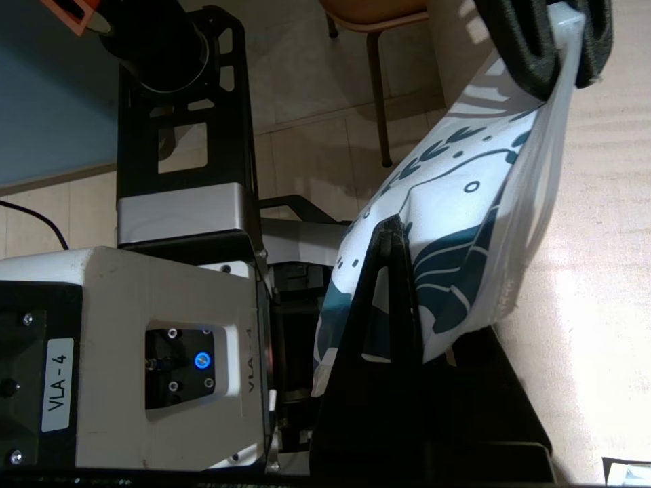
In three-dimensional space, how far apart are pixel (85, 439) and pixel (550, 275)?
24.8 centimetres

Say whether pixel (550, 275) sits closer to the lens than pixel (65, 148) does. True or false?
true

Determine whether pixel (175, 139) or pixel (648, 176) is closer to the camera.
pixel (648, 176)

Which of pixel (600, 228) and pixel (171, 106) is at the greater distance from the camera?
pixel (171, 106)

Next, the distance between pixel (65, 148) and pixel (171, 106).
81.6 centimetres

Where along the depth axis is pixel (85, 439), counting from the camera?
21.8 centimetres

